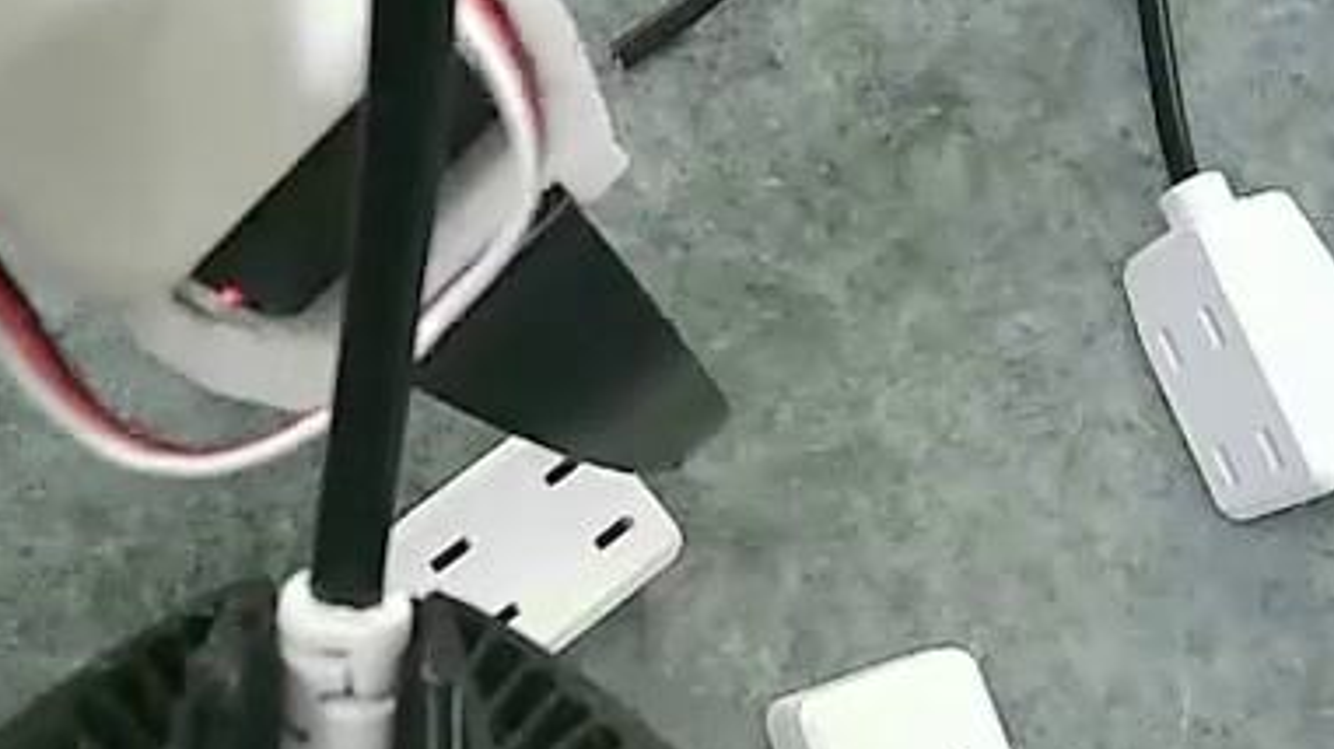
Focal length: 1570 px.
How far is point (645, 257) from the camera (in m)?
0.272
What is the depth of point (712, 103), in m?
0.280
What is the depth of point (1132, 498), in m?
0.272
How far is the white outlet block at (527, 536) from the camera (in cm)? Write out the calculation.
Physical span ≈ 3.4 cm
Edges: (431, 497), (642, 583)
Span in pixels = sqrt((642 - 431)^2 + (583 - 497)^2) = 228 px
Depth = focal length * physical span / span in pixels = 1570 * 3.4 / 228 = 23.4 cm
